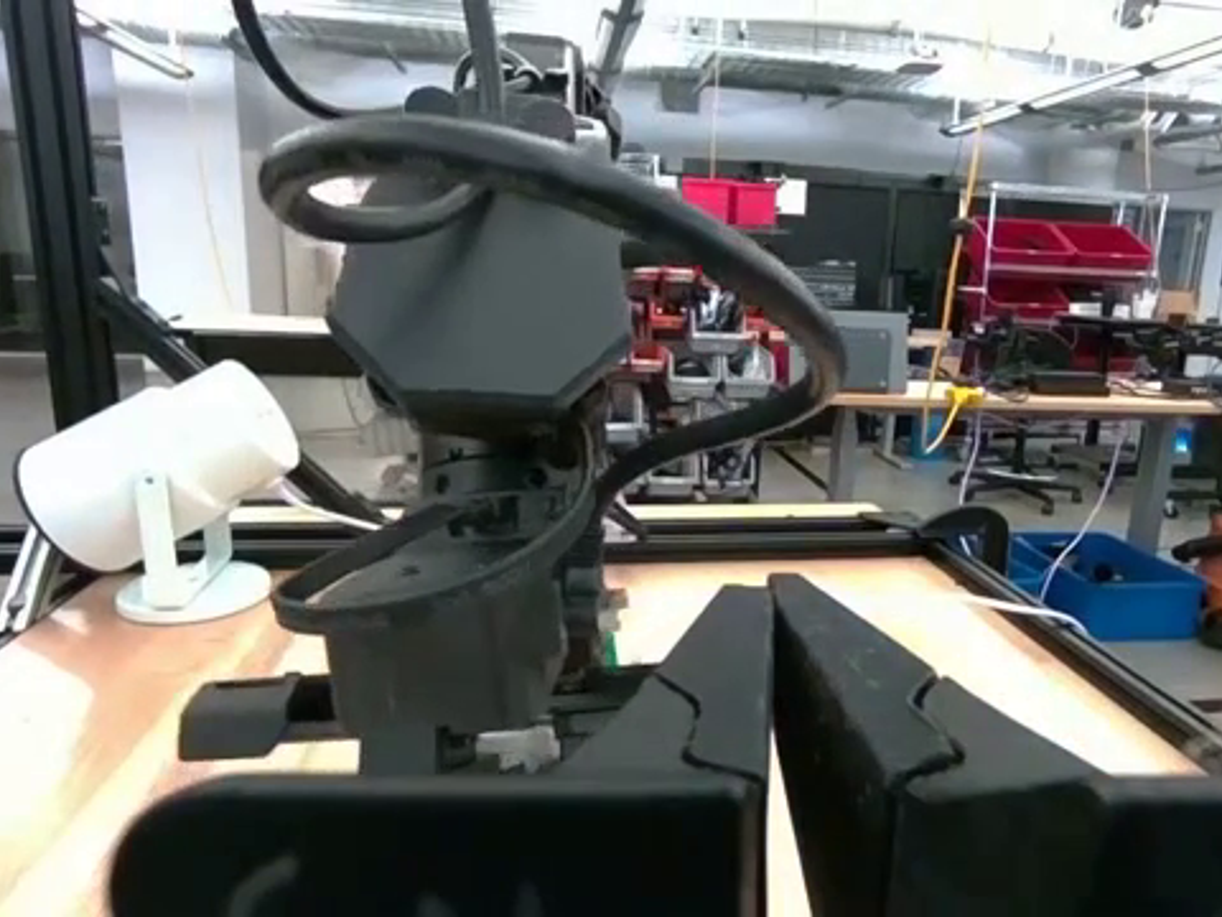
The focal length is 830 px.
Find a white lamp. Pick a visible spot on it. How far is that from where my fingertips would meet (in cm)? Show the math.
Where the fingertips would meet: pixel (765, 604), depth: about 10.9 cm
White lamp: pixel (136, 480), depth: about 55.9 cm
Ahead = object depth - fingertip depth = 55.9 - 10.9 = 45.0 cm
Right of the fingertips: about -38.5 cm
Down from the fingertips: about -0.7 cm
Total distance = sqrt(ahead^2 + right^2 + down^2) = sqrt(45.0^2 + (-38.5)^2 + (-0.7)^2) = 59.2 cm
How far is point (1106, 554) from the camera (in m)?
2.656
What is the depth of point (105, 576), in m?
0.661
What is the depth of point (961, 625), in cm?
63.7
